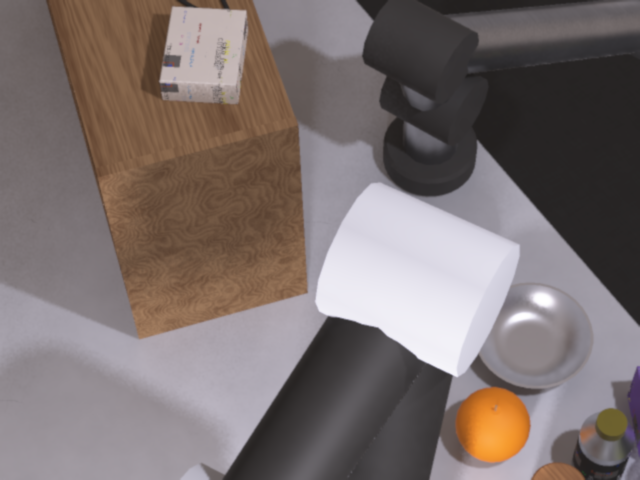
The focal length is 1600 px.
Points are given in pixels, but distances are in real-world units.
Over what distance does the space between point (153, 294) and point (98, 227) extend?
181 millimetres

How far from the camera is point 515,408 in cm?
162.6

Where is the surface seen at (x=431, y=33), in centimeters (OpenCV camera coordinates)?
(11.1, -20.6, 159.6)

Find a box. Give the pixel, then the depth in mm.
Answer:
(204,55), 1500 mm

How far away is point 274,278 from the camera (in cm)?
172.5

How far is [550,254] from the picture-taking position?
179.3 cm

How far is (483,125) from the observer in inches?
109.78

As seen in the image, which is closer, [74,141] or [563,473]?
[563,473]

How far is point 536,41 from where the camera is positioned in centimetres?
169.7

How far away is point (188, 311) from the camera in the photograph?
5.673 feet

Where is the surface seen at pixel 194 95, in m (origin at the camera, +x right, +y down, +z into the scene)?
(-0.118, -0.135, 1.502)

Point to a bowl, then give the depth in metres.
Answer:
(538,337), 1.736 metres

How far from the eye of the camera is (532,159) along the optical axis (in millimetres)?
2750

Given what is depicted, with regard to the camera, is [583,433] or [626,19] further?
[626,19]

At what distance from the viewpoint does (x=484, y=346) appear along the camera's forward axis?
1.72 meters

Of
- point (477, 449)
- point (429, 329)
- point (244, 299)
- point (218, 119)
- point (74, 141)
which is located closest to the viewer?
point (429, 329)

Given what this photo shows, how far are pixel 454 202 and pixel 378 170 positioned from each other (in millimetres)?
97

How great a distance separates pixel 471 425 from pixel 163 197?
390mm

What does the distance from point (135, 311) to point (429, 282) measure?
0.63 meters
